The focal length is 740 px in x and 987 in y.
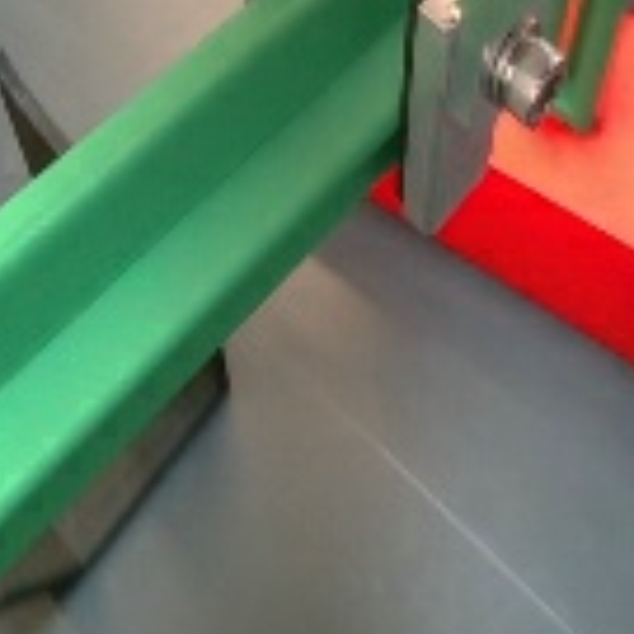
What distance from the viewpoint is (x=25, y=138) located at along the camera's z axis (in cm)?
30.8

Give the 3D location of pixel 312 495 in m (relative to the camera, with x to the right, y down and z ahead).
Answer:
(-0.002, 0.052, 0.289)

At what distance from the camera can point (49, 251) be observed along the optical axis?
11.9cm

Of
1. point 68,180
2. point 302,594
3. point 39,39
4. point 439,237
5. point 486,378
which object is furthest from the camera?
point 39,39

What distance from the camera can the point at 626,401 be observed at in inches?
11.85

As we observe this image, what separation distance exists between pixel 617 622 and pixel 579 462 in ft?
0.153

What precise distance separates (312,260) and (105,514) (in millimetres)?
121

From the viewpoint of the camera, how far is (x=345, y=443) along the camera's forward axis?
297mm

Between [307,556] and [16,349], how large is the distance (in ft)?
0.577

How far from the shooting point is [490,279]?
12.95 inches

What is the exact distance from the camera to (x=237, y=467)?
0.294 metres

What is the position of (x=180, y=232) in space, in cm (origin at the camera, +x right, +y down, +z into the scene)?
(-2.5, -1.2, 13.3)

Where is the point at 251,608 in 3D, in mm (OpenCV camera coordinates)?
(-24, 79, 271)

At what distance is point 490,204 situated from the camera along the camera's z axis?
304 mm

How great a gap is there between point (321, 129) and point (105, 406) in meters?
0.057

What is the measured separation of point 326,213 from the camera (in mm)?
140

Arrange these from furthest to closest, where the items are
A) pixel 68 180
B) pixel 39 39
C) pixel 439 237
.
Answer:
pixel 39 39, pixel 439 237, pixel 68 180

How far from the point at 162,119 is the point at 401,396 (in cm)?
19.7

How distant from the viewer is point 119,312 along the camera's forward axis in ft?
0.415

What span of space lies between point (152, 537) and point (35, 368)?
0.171 meters

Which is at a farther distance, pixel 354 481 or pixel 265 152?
pixel 354 481

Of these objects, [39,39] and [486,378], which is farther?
[39,39]

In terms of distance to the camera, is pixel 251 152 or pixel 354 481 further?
pixel 354 481
